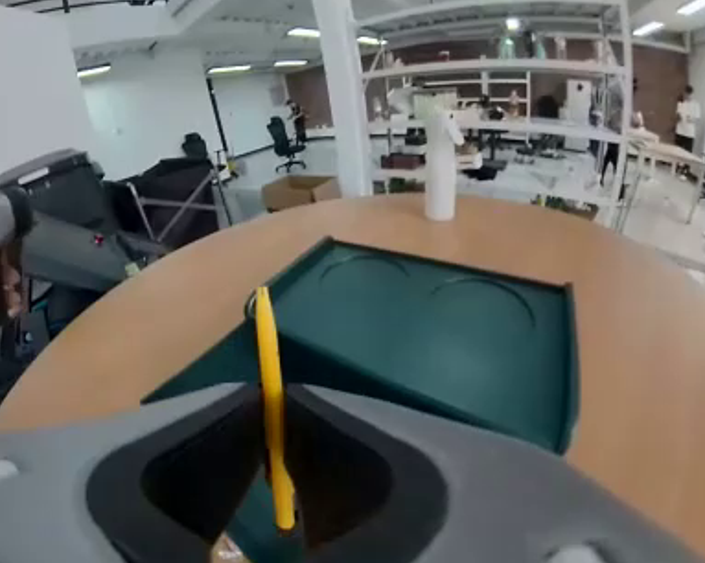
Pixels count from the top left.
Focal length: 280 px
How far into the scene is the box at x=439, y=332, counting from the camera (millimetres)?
Approx. 205 millimetres
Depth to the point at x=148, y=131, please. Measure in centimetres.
Approx. 312.1 centimetres
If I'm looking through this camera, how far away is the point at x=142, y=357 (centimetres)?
Approx. 26.9 centimetres
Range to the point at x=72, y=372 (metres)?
Approx. 0.234 metres
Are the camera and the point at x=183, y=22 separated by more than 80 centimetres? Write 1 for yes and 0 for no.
1
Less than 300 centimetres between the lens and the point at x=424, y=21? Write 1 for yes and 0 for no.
1
